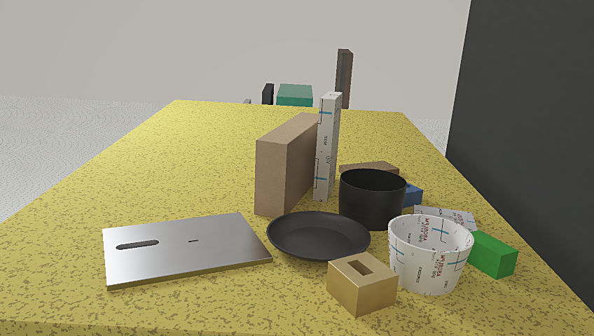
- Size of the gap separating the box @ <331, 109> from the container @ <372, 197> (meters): 0.033 m
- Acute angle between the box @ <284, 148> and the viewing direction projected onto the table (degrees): 17°
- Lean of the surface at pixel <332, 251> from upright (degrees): 90°
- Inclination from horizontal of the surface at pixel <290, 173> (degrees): 90°
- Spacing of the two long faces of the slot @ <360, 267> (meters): 0.016 m
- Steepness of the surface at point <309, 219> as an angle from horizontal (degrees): 32°
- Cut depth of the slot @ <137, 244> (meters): 0.006 m
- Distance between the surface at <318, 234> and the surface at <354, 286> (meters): 0.191 m
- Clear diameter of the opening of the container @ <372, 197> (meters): 0.106 m
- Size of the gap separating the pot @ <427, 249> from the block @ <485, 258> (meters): 0.038 m
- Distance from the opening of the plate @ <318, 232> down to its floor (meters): 0.016 m
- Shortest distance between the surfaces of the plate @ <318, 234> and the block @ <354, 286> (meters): 0.027 m
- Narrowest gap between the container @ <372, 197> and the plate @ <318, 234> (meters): 0.009 m
